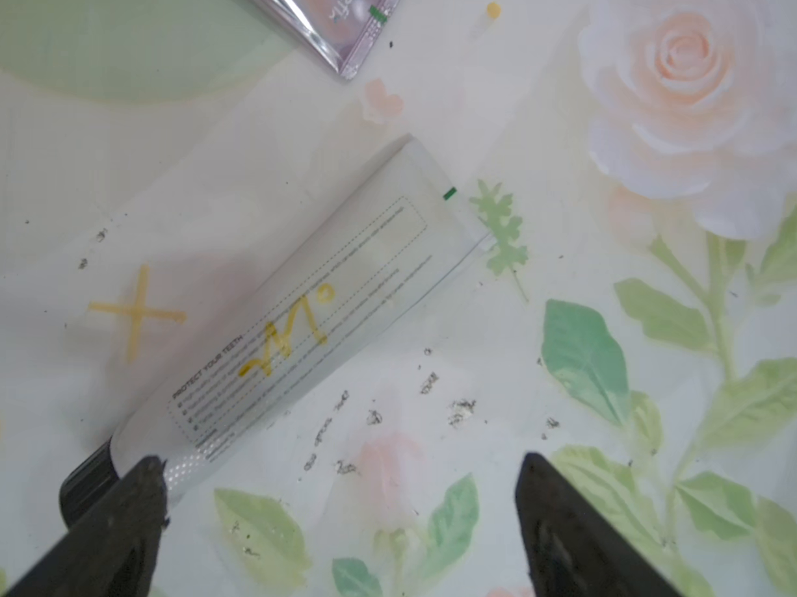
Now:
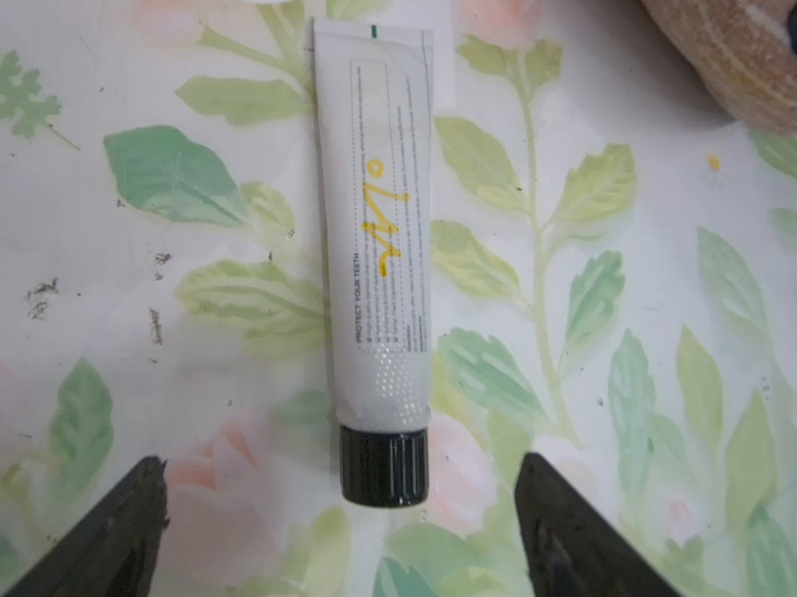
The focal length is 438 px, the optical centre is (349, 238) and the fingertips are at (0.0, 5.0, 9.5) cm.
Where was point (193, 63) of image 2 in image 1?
[636, 264]
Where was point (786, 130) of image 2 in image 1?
out of view
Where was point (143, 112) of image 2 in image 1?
[583, 291]
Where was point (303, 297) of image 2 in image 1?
[641, 511]
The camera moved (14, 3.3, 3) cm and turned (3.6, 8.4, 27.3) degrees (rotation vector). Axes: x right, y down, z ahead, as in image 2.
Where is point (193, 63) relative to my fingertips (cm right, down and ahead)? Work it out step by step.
Match in image 1: (636, 264)
Lens distortion: small
With the camera's turn undone = (636, 264) rotated by (-3.6, -8.4, -27.3) degrees = (541, 178)
Shift in x = 541 - 193 = 348 px
Pixels from centre = 541 - 349 = 192 px
Depth = (focal length · move right - pixels from centre · move ahead) / shift = (438 · 14 - 192 · 3) / 348 = (6132 - 576) / 348 = 5556 / 348 = 16.0 cm
Right of the camera ≈ -5.7 cm
Down from the camera ≈ -6.0 cm
Offset = (right, down, depth) - fingertips = (-5.7, -6.0, 16.0) - (0.0, 5.0, 9.5) = (-5.7, -11.0, 6.5) cm
Between the fingers? no
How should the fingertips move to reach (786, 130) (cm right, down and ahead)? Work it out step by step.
Match in image 1: out of view, so can't triangulate
Depth ≈ 16.8 cm
Right of the camera ≈ 16.9 cm
Down from the camera ≈ -3.9 cm
Offset = (right, down, depth) - fingertips = (16.9, -3.9, 16.8) - (0.0, 5.0, 9.5) = (16.9, -8.9, 7.3) cm
Between the fingers? no
